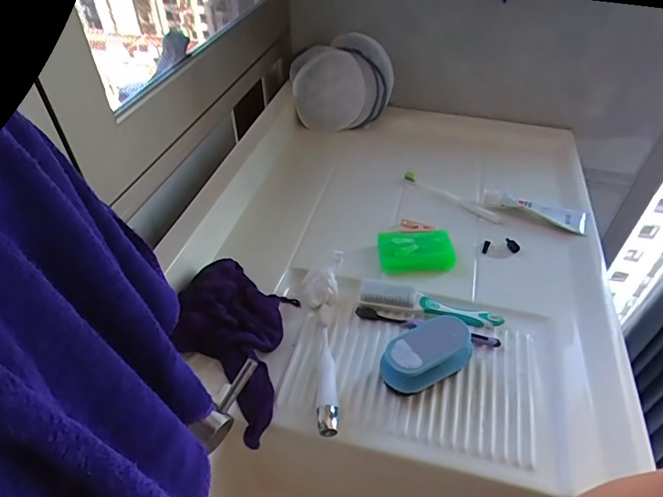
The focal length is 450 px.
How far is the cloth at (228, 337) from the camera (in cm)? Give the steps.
Opposite edges: (286, 297), (249, 448)
True size parallel to the image plane: about 19.1 cm
Size in pixels = sqrt((286 - 249)^2 + (448 - 297)^2) = 155 px
Distance = focal length * true size / size in pixels = 450 * 19.1 / 155 = 55.5 cm
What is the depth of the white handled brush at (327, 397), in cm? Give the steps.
Opposite edges: (333, 252), (328, 437)
True size parallel to the image plane: about 23.0 cm
Size in pixels = sqrt((333 - 328)^2 + (437 - 252)^2) = 185 px
Distance = focal length * true size / size in pixels = 450 * 23.0 / 185 = 55.9 cm
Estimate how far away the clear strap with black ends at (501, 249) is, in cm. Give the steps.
Opposite edges: (481, 251), (520, 247)
True size parallel to the image plane: about 5.9 cm
Size in pixels = sqrt((520 - 481)^2 + (251 - 247)^2) = 39 px
Distance = focal length * true size / size in pixels = 450 * 5.9 / 39 = 68.1 cm
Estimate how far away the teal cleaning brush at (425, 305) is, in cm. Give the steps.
Opposite edges: (359, 291), (504, 318)
True size parallel to the image plane: about 19.4 cm
Size in pixels = sqrt((504 - 359)^2 + (318 - 291)^2) = 147 px
Distance = focal length * true size / size in pixels = 450 * 19.4 / 147 = 59.4 cm
